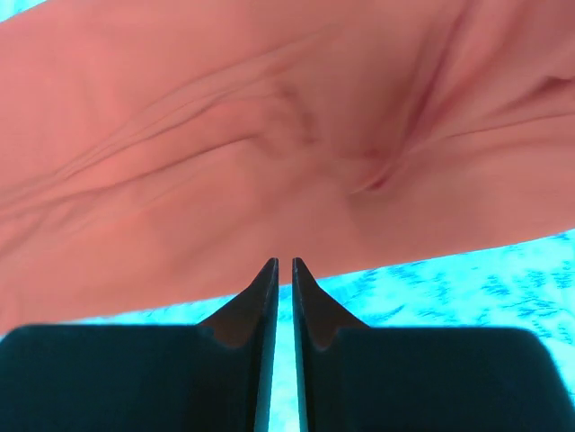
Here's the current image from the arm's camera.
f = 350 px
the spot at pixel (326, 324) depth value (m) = 0.080
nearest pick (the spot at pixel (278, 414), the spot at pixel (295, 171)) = spot at pixel (295, 171)
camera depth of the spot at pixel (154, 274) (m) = 0.270
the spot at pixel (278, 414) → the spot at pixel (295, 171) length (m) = 0.202
